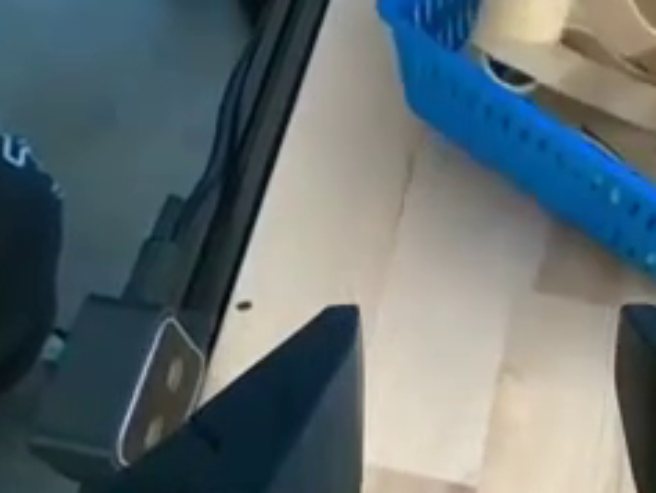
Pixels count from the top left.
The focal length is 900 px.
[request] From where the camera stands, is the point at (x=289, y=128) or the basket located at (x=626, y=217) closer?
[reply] It's the basket located at (x=626, y=217).
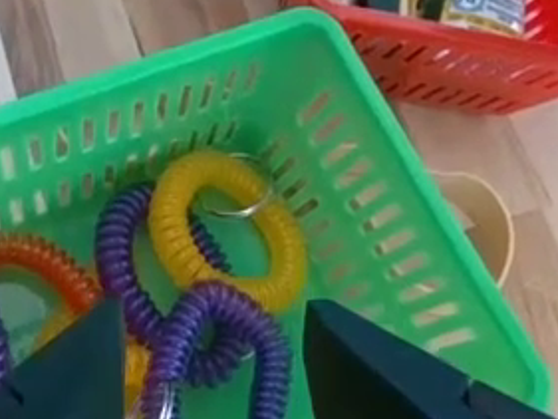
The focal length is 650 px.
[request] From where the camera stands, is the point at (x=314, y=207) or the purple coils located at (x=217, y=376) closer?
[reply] It's the purple coils located at (x=217, y=376).
